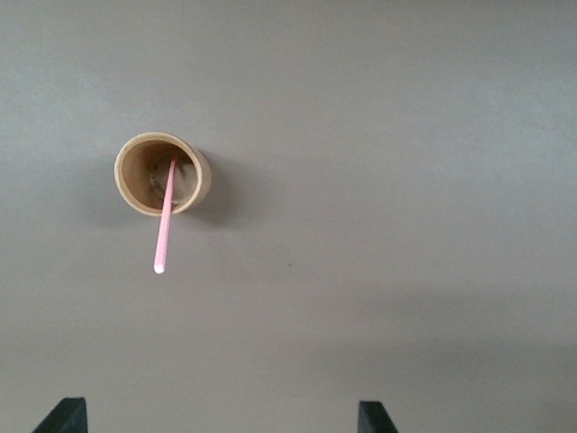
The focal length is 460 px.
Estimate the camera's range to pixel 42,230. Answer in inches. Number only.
21.4
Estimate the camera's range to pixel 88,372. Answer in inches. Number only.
22.0
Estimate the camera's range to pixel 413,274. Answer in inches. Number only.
22.8
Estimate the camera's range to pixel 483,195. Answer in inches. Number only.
22.7
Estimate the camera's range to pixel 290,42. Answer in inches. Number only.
21.6
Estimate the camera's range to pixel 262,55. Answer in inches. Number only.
21.6
